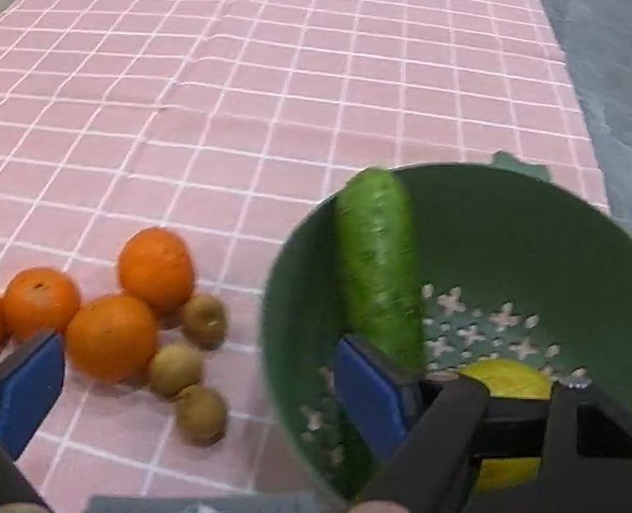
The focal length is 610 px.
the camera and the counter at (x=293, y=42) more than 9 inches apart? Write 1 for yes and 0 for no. 1
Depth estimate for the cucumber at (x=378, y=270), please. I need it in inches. Around 9.5 inches
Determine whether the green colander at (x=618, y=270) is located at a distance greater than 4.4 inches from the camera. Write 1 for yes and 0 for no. 1
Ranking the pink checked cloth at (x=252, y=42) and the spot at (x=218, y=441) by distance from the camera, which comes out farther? The pink checked cloth at (x=252, y=42)
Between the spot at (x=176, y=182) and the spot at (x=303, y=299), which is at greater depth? The spot at (x=176, y=182)
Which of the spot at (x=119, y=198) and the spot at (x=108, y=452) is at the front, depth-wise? The spot at (x=108, y=452)
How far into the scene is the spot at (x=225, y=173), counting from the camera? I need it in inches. Around 15.8 inches
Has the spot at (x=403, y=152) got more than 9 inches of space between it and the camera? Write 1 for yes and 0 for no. 1
